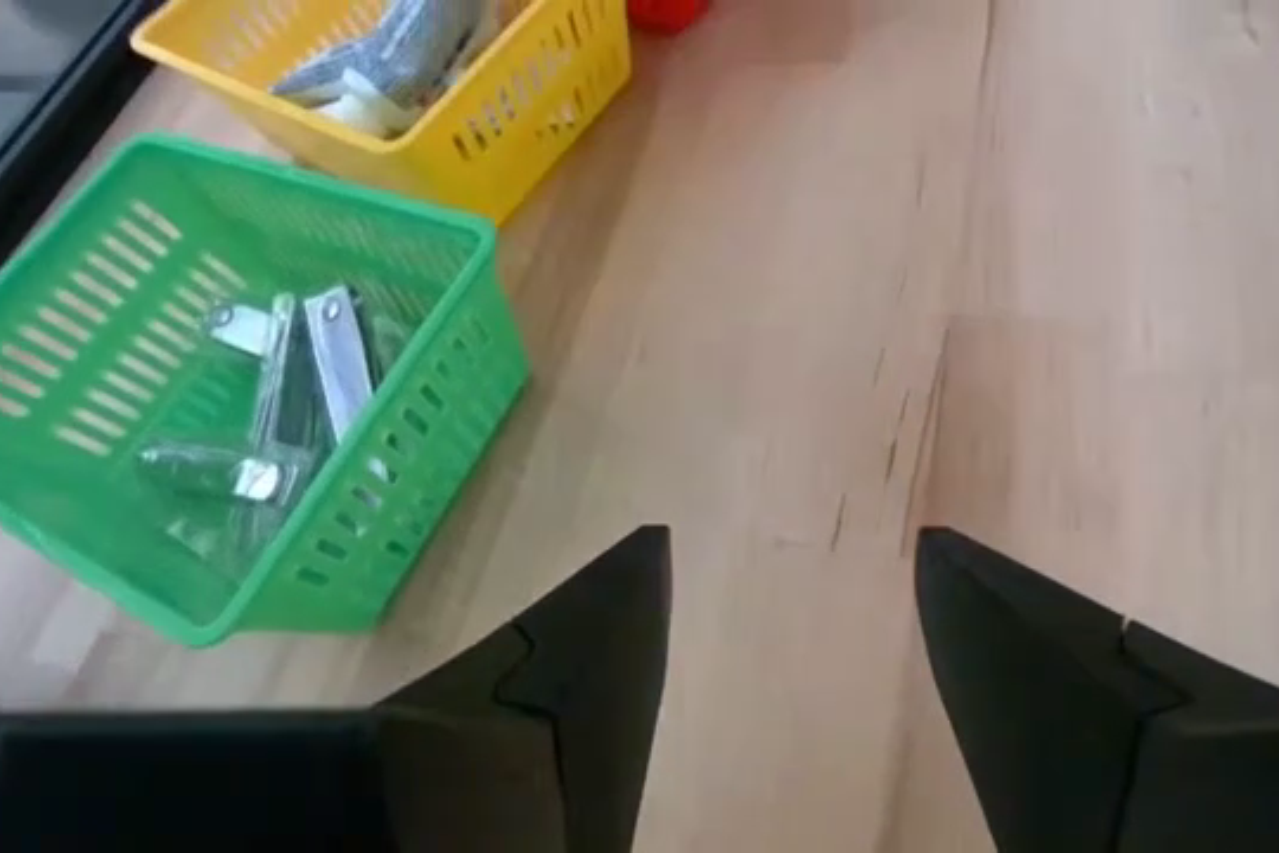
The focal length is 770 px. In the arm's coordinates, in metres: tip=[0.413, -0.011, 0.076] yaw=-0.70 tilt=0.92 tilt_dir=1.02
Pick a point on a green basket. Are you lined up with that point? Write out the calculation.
Green basket: pixel (226, 451)
Where the gripper would land if it went straight down: (840, 697)
Gap right in the picture ≈ -0.167 m
Gap up in the picture ≈ 0.069 m
Picture right, in the arm's axes = (cos(yaw), sin(yaw)) = (cos(-0.70), sin(-0.70)) = (0.765, -0.644)
Picture up, in the arm's axes = (-sin(yaw), cos(yaw)) = (0.644, 0.765)
Move = gap right · picture right + gap up · picture up = -0.167 · (0.765, -0.644) + 0.069 · (0.644, 0.765) = (-0.083, 0.160) m
Goal = tip + move = (0.413, -0.011) + (-0.083, 0.160) = (0.330, 0.149) m
Length of the move = √((-0.083)² + 0.160²) = 0.180 m
Lined up (within 0.02 m)? 0.180 ≥ 0.02, so no
